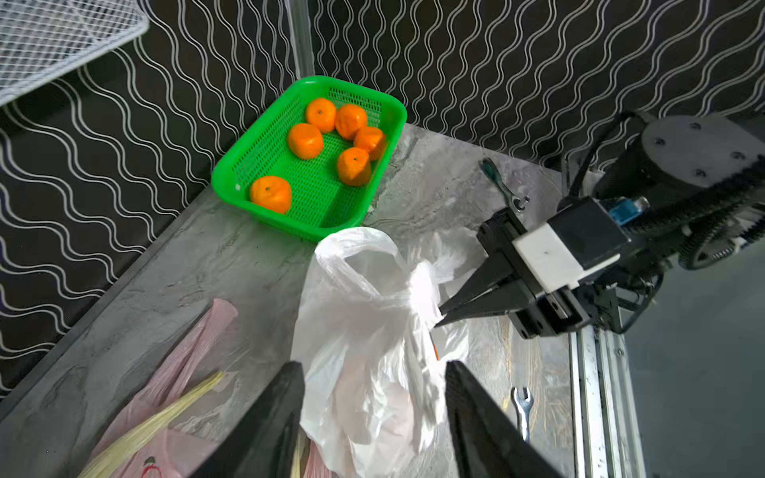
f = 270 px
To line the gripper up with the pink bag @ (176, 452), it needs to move 25 cm to the left.
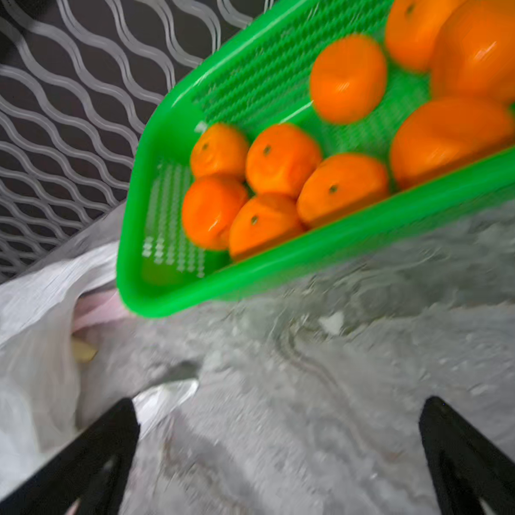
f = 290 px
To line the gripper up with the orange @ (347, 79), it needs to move 6 cm to the right.
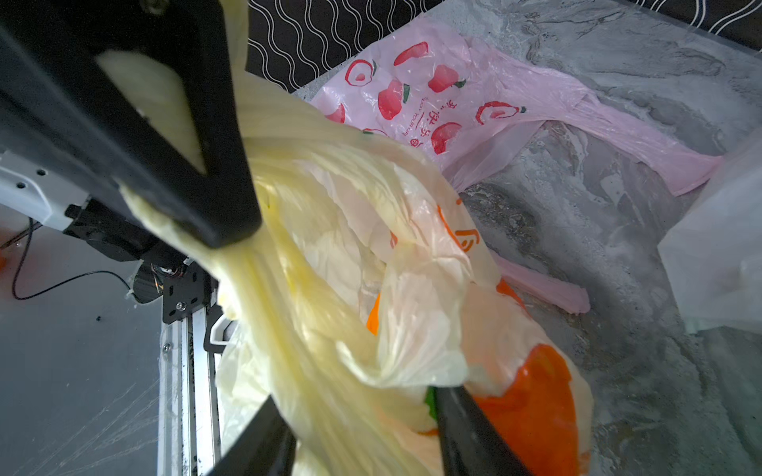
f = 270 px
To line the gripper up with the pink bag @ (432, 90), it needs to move 9 cm to the right.
